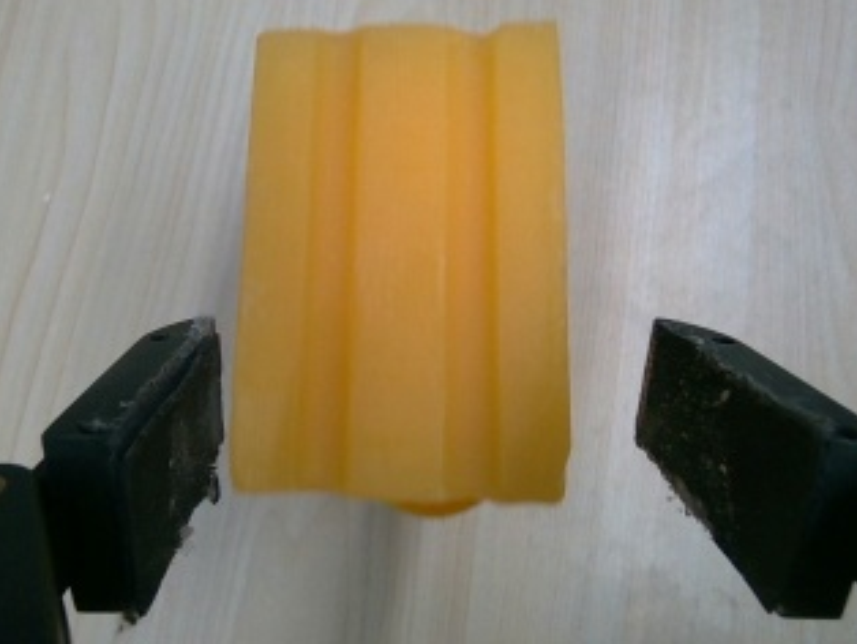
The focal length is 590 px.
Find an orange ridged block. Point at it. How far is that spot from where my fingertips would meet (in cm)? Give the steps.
Where the fingertips would meet: at (430, 356), depth: about 11.4 cm
Orange ridged block: at (402, 347), depth: about 12.4 cm
Forward = object depth - fingertip depth = 12.4 - 11.4 = 1.0 cm
Right of the fingertips: about -0.5 cm
Down from the fingertips: about -0.1 cm
Straight-line distance = sqrt(forward^2 + right^2 + down^2) = sqrt(1.0^2 + (-0.5)^2 + (-0.1)^2) = 1.1 cm
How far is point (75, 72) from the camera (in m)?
0.241
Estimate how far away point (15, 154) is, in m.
0.237
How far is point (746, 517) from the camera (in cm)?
7.6
